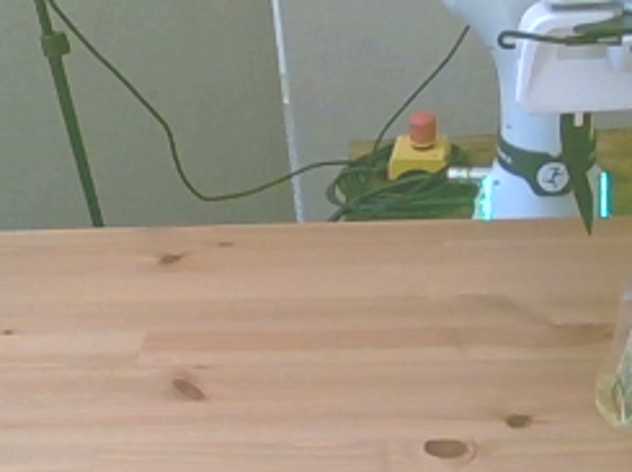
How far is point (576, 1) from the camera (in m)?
0.677
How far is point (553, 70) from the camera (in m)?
0.713
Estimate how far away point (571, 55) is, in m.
0.710
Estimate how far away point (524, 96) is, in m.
0.720
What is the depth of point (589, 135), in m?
0.741
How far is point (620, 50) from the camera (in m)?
0.708
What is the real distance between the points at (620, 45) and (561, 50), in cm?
4.1
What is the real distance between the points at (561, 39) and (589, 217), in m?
0.138
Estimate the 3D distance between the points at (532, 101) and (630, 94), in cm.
6.9
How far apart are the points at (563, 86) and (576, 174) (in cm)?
7.0
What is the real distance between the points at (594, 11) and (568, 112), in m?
0.077
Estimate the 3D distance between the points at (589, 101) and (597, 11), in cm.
6.5
